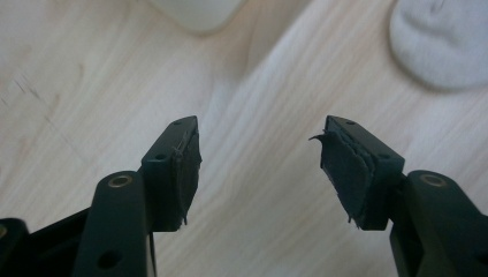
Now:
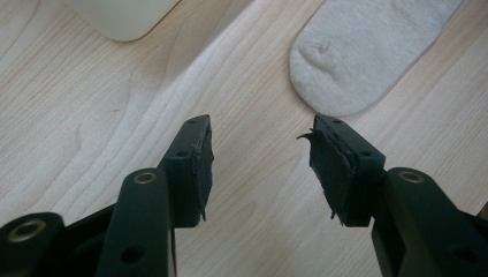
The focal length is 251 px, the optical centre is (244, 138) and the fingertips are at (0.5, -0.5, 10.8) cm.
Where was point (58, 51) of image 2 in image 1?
[147, 51]
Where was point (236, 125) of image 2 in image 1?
[328, 108]
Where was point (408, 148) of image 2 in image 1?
out of view
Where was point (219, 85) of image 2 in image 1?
[306, 66]
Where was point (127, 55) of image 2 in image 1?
[209, 47]
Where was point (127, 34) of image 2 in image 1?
[206, 23]
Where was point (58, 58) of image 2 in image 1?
[147, 58]
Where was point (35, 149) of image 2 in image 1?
[131, 144]
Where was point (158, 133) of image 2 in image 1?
[244, 122]
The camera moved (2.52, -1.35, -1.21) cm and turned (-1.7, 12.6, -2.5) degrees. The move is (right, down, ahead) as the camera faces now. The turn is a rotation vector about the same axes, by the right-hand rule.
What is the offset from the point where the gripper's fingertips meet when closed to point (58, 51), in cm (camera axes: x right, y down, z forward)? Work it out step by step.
In image 1: (147, 51)
Lens distortion: small
With the camera's turn undone = (147, 51) rotated by (1.7, -12.6, 2.5) degrees = (80, 25)
Parallax in y = 25 - 51 = -26 px
Pixels from centre = 25 - 138 = -113 px
Depth = (focal length * move down - pixels from centre * move ahead) / parallax = (251 * (-1.35) - (-113) * (-1.21)) / (-26) = (-338.85 - 136.73) / (-26) = -475.58 / (-26) = 18.3 cm
Right of the camera: about -13.7 cm
Down from the camera: about -6.4 cm
Offset = (right, down, depth) - fingertips = (-13.7, -6.4, 18.3) - (0.5, -0.5, 10.8) = (-14.2, -5.9, 7.5) cm
Would the fingertips close on that exact spot? no
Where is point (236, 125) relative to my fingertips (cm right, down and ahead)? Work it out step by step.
In image 1: (328, 108)
Lens distortion: small
With the camera's turn undone = (328, 108) rotated by (1.7, -12.6, 2.5) degrees = (271, 104)
Parallax in x = 271 - 236 = 35 px
Pixels from centre = 271 - 244 = 27 px
Depth = (focal length * move right - pixels from centre * move ahead) / parallax = (251 * 2.52 - 27 * (-1.21)) / 35 = (632.52 - (-32.67)) / 35 = 665.19 / 35 = 19.0 cm
Right of the camera = (x - centre x) * depth / focal length = (236 - 244) * 19.0 / 251 = -0.6 cm
Down from the camera = (y - centre y) * depth / focal length = (125 - 138) * 19.0 / 251 = -1.0 cm
Offset = (right, down, depth) - fingertips = (-0.6, -1.0, 19.0) - (0.5, -0.5, 10.8) = (-1.1, -0.5, 8.2) cm
Would the fingertips close on that exact spot? no
